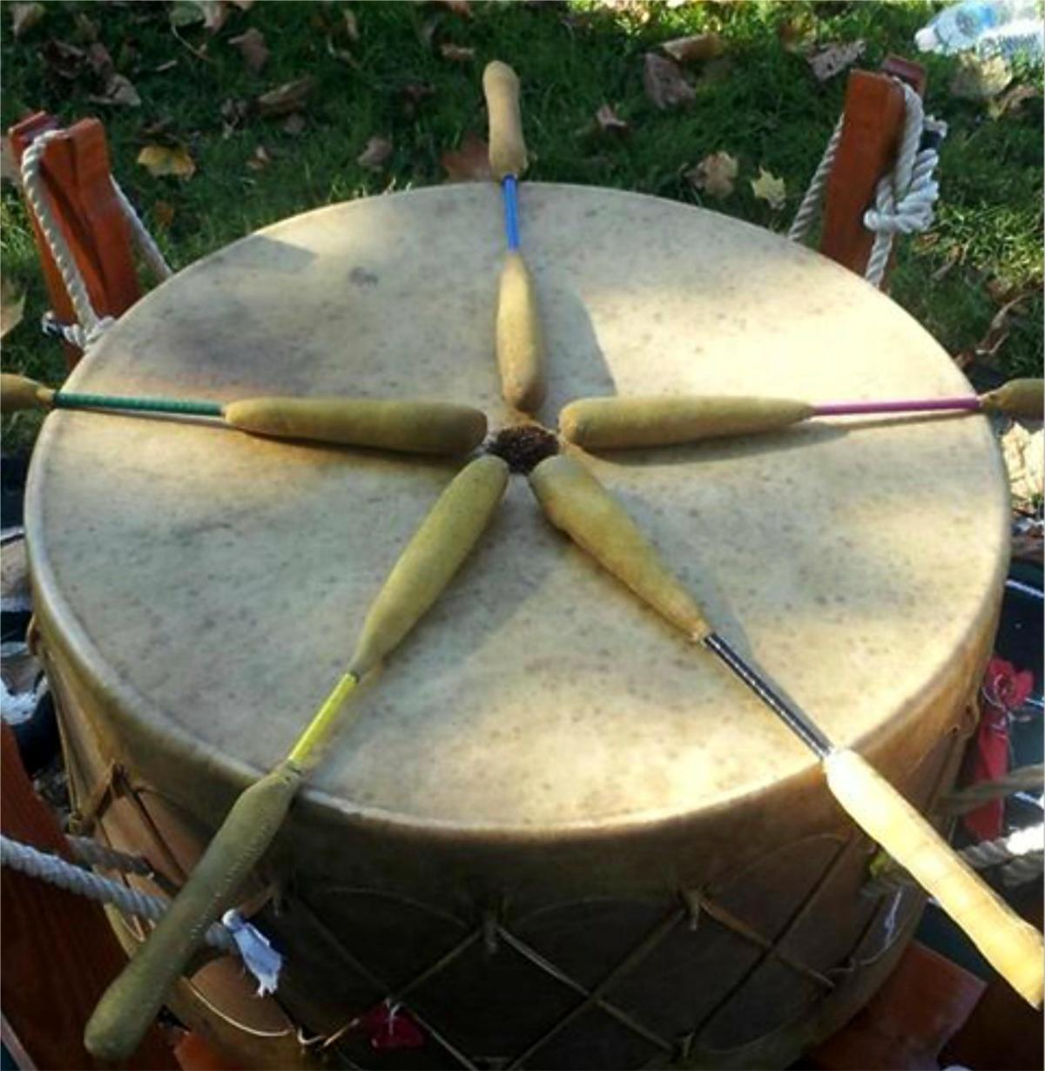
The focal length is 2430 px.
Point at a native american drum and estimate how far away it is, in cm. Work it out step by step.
Location: (537, 670)
Edges: (28, 506), (957, 745)
Apparent span = sqrt((957 - 28)**2 + (745 - 506)**2) = 959 px
True span ~ 63.1 cm
Depth = focal length * true span / apparent span = 2430 * 63.1 / 959 = 159.9 cm
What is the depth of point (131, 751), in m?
1.532
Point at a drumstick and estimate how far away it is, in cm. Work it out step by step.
Location: (515, 269)
Edges: (499, 60), (525, 410)
Apparent span = sqrt((525 - 499)**2 + (410 - 60)**2) = 351 px
True span ~ 25.7 cm
Depth = focal length * true span / apparent span = 2430 * 25.7 / 351 = 177.9 cm
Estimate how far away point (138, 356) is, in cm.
174.5
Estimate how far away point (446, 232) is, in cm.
187.7
